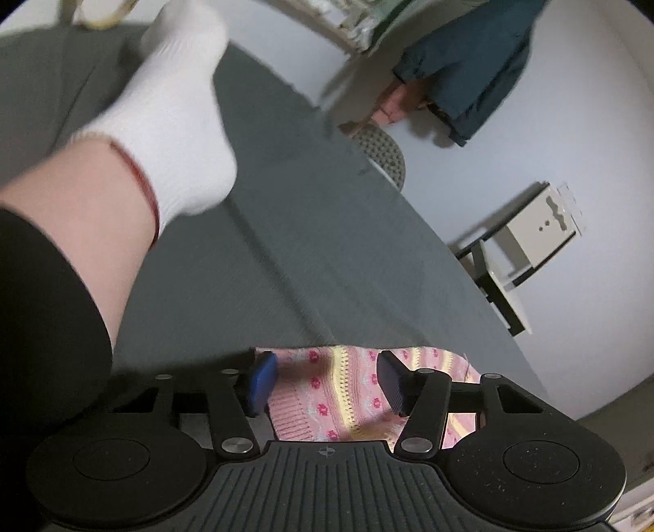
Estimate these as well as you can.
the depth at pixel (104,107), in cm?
14.9 cm from the camera.

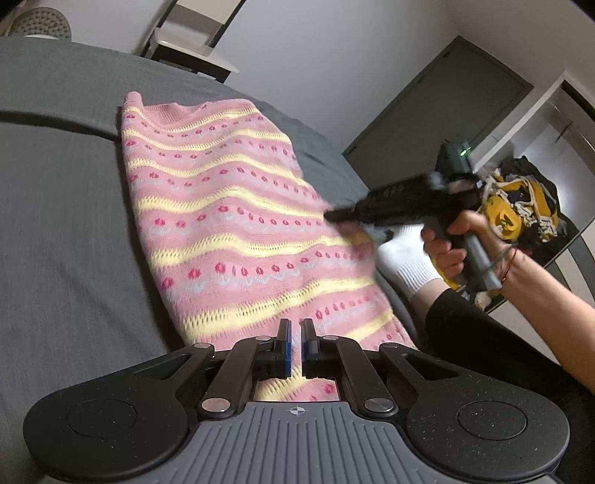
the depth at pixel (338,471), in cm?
4.0 cm from the camera.

